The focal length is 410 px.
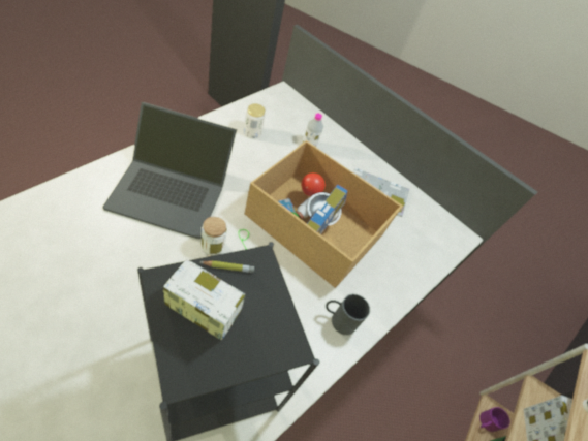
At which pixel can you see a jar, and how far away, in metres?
(214, 235), 1.230 metres

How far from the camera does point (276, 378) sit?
939 mm

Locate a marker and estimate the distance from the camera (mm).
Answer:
(229, 266), 844 mm

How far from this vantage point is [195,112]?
2.720m

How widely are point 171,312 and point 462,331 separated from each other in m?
1.790

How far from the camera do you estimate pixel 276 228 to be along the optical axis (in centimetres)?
136.2

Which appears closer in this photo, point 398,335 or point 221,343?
point 221,343

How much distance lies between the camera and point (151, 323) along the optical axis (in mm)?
751

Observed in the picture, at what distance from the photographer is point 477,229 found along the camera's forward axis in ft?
5.233

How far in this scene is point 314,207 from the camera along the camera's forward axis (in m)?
1.438

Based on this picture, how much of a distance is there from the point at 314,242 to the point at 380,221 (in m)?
0.317

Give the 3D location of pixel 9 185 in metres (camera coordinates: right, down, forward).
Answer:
(-1.539, -0.190, 2.082)

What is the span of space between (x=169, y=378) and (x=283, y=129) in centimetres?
124.2

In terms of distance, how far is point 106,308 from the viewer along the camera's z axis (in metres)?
1.140

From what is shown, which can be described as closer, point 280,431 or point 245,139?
point 280,431

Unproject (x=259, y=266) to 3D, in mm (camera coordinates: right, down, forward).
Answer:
(-73, 98, 872)

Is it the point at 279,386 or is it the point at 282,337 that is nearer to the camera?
the point at 282,337

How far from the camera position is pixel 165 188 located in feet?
4.653

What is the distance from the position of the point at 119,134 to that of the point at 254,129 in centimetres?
125.7

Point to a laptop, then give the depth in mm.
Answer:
(174, 170), 1464 mm
